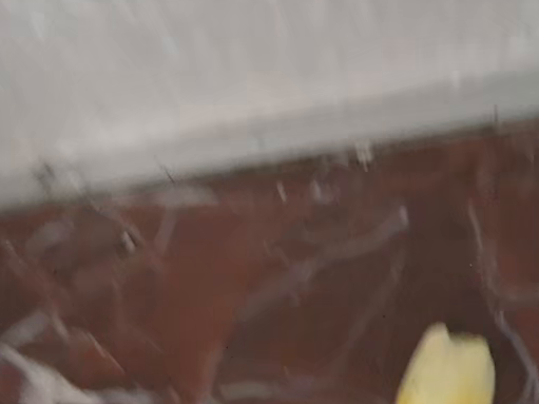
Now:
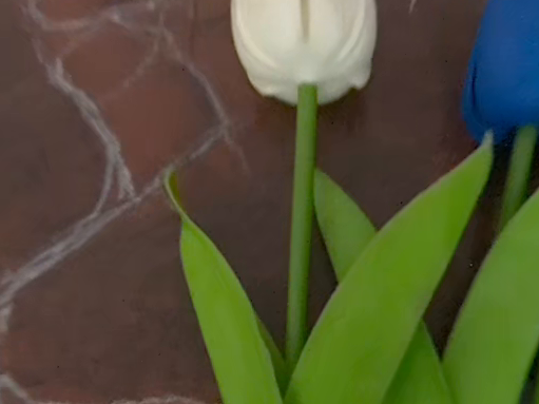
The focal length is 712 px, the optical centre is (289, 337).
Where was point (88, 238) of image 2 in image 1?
out of view
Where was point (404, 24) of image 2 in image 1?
out of view
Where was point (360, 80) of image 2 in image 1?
out of view
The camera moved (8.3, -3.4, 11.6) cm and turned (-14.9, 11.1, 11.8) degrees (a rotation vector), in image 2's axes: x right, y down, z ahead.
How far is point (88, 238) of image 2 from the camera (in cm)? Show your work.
In image 1: out of view, so can't triangulate
Depth: about 18.5 cm
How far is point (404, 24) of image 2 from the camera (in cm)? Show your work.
In image 1: out of view, so can't triangulate
Depth: about 19.2 cm
